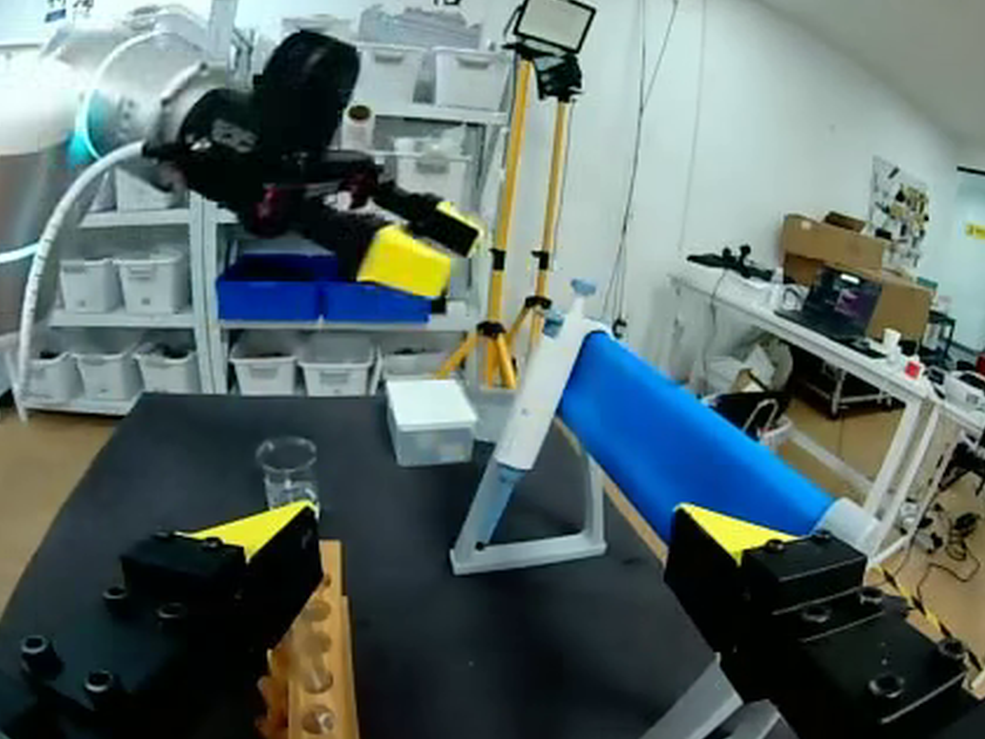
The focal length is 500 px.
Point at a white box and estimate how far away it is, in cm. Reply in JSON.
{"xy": [435, 418], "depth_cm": 62.3}
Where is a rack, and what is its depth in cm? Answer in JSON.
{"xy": [313, 730], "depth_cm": 19.8}
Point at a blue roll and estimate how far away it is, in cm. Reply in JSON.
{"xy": [688, 449], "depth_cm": 23.1}
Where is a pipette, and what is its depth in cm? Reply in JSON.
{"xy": [528, 409], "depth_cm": 35.0}
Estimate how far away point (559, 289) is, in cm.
262.7
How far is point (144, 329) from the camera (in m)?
1.922
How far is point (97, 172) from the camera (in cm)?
19.7
